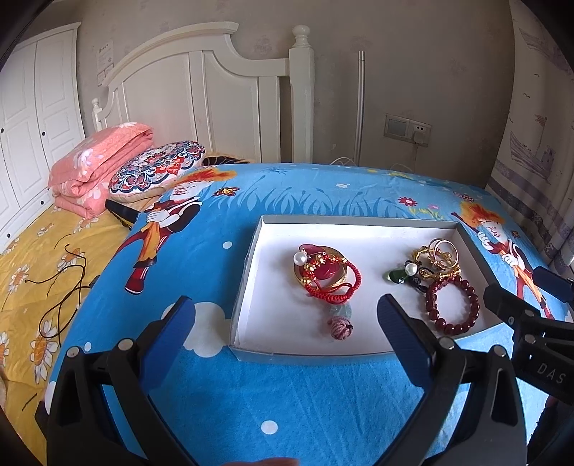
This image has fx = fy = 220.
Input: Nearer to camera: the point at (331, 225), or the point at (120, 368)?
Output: the point at (120, 368)
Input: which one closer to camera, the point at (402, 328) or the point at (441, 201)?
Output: the point at (402, 328)
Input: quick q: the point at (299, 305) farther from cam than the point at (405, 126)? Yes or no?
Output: no
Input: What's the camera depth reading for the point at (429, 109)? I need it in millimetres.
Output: 566 millimetres
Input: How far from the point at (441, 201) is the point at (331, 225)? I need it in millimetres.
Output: 281 millimetres
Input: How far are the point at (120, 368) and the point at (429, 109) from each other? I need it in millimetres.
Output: 910 millimetres
